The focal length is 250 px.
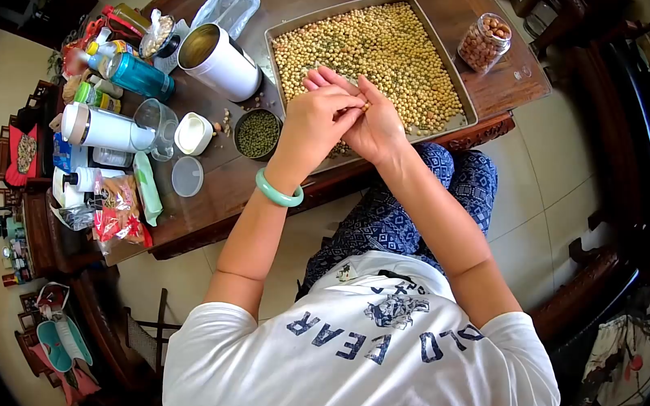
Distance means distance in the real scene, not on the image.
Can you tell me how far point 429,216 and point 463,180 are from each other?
0.214m

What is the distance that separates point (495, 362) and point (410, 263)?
10.96 inches

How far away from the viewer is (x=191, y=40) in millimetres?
276

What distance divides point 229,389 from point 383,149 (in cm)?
31.3

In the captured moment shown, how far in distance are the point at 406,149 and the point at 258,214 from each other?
0.674ft

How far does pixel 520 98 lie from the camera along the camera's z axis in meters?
0.322

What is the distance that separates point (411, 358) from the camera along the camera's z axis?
0.191 meters

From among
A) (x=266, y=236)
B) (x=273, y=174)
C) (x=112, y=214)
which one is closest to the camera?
(x=273, y=174)

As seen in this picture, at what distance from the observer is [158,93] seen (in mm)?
396

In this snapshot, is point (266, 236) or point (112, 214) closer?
point (266, 236)

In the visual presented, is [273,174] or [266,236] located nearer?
[273,174]

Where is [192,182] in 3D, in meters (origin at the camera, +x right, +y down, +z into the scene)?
(-0.248, -0.035, 0.415)

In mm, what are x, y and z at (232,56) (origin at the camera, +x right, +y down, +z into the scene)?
(-136, -209, 296)

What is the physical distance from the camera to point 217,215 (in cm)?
42.7

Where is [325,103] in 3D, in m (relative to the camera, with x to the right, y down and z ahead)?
(0.000, -0.107, 0.253)

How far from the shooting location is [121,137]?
0.375 metres

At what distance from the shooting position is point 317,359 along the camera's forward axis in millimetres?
200

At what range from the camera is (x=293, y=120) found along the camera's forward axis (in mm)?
264

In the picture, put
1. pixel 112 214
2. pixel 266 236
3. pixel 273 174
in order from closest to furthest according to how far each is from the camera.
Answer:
pixel 273 174
pixel 266 236
pixel 112 214

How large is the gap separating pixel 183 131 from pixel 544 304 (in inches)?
48.48

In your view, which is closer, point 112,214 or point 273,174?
point 273,174

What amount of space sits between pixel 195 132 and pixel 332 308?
38.7 cm

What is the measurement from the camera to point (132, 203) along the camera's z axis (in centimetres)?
41.1
